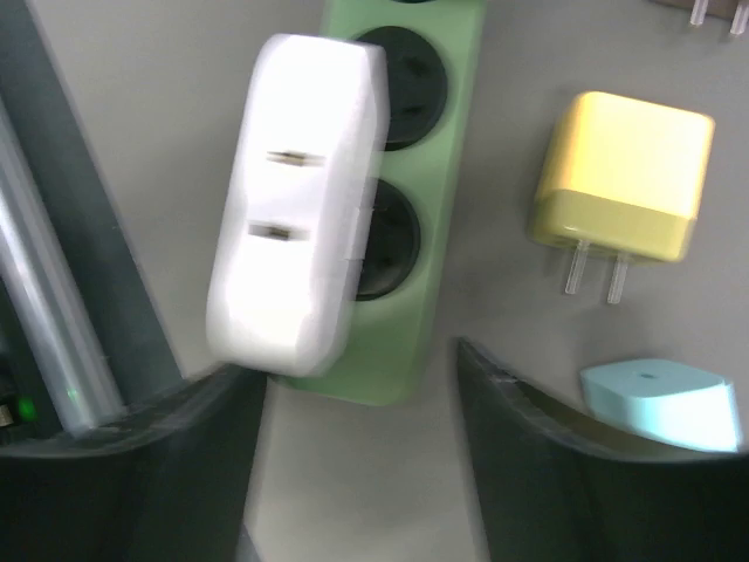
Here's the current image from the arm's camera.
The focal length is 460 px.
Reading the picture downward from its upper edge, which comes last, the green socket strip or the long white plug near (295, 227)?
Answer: The green socket strip.
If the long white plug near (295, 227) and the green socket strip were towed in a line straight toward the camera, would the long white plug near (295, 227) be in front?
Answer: Yes.
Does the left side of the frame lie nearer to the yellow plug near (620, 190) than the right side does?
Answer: No.
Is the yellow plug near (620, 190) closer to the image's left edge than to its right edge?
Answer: No.
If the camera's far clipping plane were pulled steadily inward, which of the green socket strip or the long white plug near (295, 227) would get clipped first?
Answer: The green socket strip.
